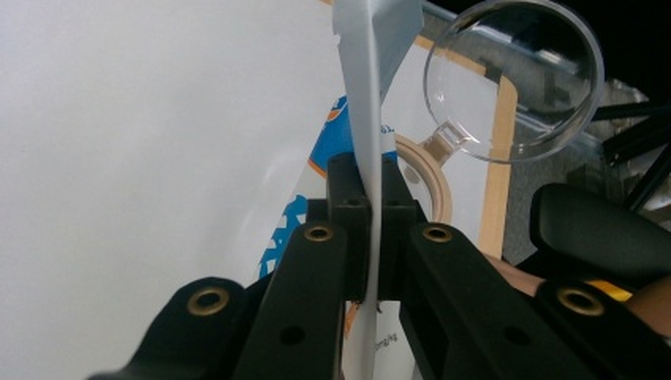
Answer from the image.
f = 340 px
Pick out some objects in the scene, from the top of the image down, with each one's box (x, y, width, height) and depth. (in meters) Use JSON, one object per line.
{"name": "black chair", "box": [429, 0, 242, 211], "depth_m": 1.108}
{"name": "beige tape roll", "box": [396, 135, 57, 88], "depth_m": 0.202}
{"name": "black chair", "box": [517, 184, 154, 107], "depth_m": 0.367}

